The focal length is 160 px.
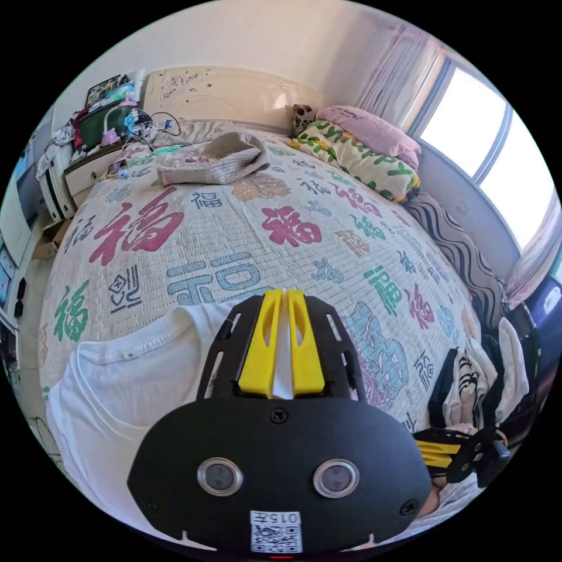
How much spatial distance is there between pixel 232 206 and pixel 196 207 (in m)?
0.085

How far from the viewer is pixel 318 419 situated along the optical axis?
0.044 metres

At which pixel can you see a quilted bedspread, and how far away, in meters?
[304, 234], 0.365 meters

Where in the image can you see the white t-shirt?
(116,386)

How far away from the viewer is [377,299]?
317 millimetres

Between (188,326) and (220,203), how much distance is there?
0.302 m

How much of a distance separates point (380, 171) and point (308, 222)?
942mm

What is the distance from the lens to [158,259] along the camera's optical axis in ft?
0.747

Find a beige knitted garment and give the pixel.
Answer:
[216,157]

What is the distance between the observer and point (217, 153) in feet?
1.433

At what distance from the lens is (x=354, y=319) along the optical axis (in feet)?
0.902

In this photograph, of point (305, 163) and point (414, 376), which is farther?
point (305, 163)

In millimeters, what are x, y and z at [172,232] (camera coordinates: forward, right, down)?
(265, -217, -104)

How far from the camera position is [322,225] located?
406 mm

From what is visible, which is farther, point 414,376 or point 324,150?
point 324,150

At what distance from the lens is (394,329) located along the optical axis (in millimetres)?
289

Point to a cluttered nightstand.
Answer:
[100, 146]

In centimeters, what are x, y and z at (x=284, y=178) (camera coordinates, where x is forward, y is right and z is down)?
(52.8, 0.0, -39.6)

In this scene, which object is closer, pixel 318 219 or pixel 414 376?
pixel 414 376

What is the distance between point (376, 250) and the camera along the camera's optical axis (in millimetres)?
415

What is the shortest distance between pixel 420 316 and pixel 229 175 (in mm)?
663
